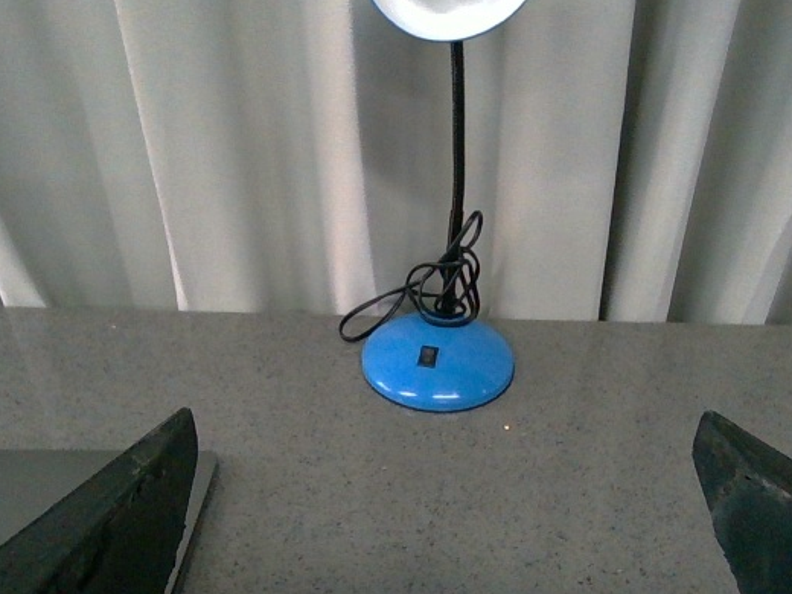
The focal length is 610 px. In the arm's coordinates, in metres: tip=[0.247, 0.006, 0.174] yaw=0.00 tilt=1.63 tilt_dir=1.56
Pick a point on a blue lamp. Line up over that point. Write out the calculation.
Blue lamp: at (442, 355)
Where the gripper would land: below the picture
Error right in the picture ≈ 0.036 m
Error up in the picture ≈ 0.366 m
Picture right, in the arm's axes = (cos(yaw), sin(yaw)) = (cos(0.00), sin(0.00)) = (1.000, 0.000)
Picture up, in the arm's axes = (-sin(yaw), cos(yaw)) = (0.000, 1.000)
Move = error right × picture right + error up × picture up = 0.036 × (1.000, 0.000) + 0.366 × (0.000, 1.000) = (0.036, 0.366) m
New position = tip + move = (0.247, 0.006) + (0.036, 0.366) = (0.283, 0.372) m
Length of the move = √(0.036² + 0.366²) = 0.368 m
Already lined up (within 0.02 m)? 0.368 ≥ 0.02, so no
